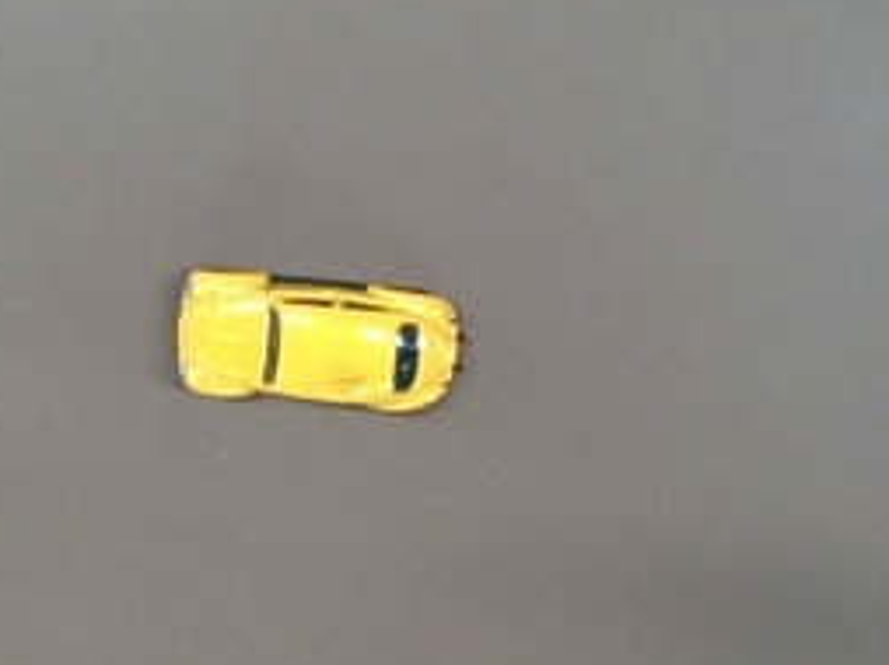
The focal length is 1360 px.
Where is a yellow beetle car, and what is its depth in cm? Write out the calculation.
Location: (260, 334)
Edges: (181, 330), (456, 354)
Apparent size = √((456 − 181)² + (354 − 330)²) = 276 px
Actual size ≈ 10.3 cm
Depth = focal length × actual size ÷ apparent size = 1360 × 10.3 ÷ 276 = 50.8 cm
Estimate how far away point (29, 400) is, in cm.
53.8
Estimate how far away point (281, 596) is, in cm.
55.2
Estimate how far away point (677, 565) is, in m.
0.54
